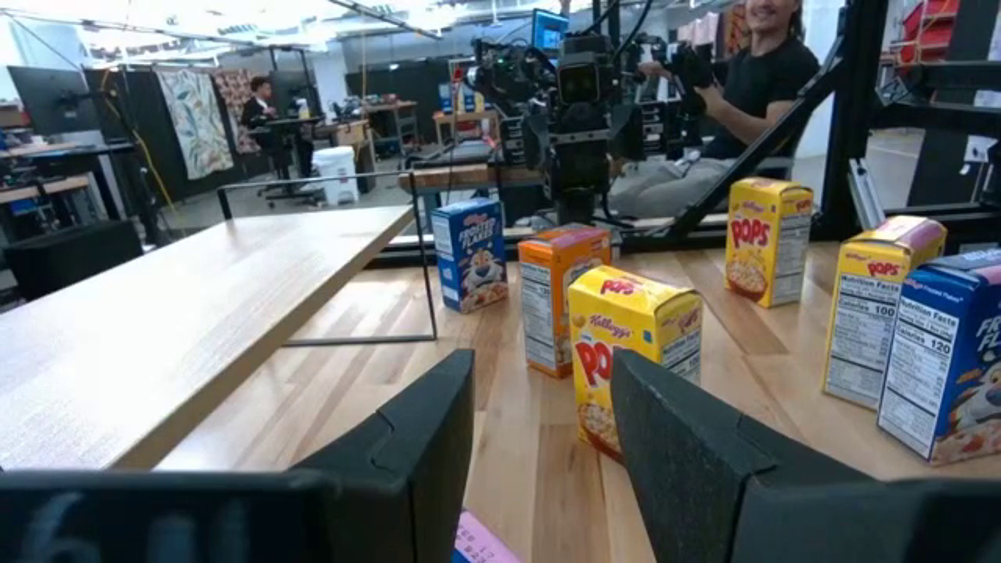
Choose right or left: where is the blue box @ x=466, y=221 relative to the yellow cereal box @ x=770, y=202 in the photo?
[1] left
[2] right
[1]
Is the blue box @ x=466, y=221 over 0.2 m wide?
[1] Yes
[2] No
[2]
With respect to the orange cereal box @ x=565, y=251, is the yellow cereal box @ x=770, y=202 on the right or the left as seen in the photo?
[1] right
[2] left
[1]
